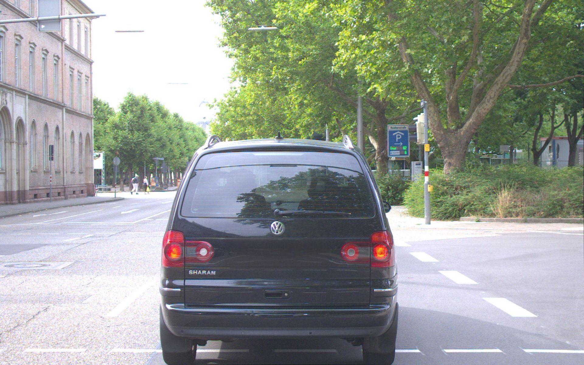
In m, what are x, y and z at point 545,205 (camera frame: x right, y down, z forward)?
(7.05, 0.74, 28.74)

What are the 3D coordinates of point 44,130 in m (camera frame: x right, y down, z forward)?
(-13.80, -2.69, 58.47)

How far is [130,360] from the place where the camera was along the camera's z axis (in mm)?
8240

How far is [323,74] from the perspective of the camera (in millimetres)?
49874

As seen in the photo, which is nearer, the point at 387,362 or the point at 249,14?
the point at 387,362

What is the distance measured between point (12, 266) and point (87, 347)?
775cm

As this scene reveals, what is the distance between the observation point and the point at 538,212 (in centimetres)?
2872

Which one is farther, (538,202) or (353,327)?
(538,202)

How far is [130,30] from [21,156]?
914 cm

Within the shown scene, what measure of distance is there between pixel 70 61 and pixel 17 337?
2280 inches

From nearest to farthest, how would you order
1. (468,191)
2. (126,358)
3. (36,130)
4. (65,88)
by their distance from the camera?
1. (126,358)
2. (468,191)
3. (36,130)
4. (65,88)

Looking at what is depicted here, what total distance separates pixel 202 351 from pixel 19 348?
6.69ft

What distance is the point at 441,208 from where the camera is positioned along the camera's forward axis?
3141 cm

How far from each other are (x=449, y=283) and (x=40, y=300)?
5.27m

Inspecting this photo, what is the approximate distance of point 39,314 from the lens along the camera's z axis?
1069 centimetres

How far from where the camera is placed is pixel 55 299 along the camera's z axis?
38.6 feet

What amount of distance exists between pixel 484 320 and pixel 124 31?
40.8 m

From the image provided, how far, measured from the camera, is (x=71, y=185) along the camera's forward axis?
65.1 metres

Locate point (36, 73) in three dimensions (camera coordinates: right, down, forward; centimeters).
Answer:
(-1367, -564, 5610)

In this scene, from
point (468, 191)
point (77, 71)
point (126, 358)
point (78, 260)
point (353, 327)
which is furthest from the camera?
point (77, 71)

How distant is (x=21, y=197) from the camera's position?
173 ft

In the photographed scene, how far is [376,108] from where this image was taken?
54.9 m

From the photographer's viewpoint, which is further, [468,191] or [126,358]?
[468,191]
